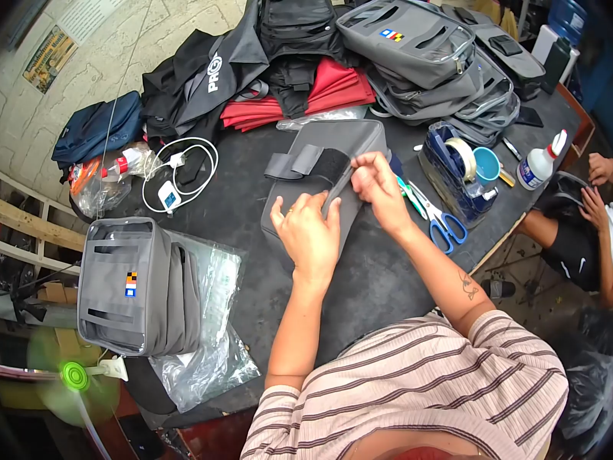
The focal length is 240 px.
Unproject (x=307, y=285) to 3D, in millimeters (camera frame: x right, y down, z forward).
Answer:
(1, 71, 297)

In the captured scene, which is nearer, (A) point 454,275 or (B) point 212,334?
(A) point 454,275

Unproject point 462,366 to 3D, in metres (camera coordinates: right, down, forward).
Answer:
(0.161, 0.141, 0.174)

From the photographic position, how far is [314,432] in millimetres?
174

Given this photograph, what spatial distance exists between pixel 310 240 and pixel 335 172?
0.105 m

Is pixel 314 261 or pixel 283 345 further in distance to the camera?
pixel 283 345

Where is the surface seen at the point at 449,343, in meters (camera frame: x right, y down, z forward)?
(0.164, 0.131, 0.212)

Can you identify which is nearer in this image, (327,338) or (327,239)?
(327,239)

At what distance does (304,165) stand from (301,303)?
19.9 centimetres

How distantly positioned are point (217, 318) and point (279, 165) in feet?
1.199

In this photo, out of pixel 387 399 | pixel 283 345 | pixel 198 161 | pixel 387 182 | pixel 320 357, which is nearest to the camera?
pixel 387 399

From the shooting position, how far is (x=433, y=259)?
1.006 ft

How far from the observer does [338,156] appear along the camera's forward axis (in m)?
0.322

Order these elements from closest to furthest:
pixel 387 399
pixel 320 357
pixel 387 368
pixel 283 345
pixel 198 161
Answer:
pixel 387 399
pixel 387 368
pixel 283 345
pixel 320 357
pixel 198 161

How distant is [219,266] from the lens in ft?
1.732

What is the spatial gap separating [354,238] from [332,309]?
0.502ft

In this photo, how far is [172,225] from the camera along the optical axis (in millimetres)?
615

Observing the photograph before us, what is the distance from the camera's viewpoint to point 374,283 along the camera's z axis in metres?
0.451

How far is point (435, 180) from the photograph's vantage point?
17.77 inches

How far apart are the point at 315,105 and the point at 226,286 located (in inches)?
19.25

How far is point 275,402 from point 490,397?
0.840 ft

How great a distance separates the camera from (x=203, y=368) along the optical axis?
0.456 metres

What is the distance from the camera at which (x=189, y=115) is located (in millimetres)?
548
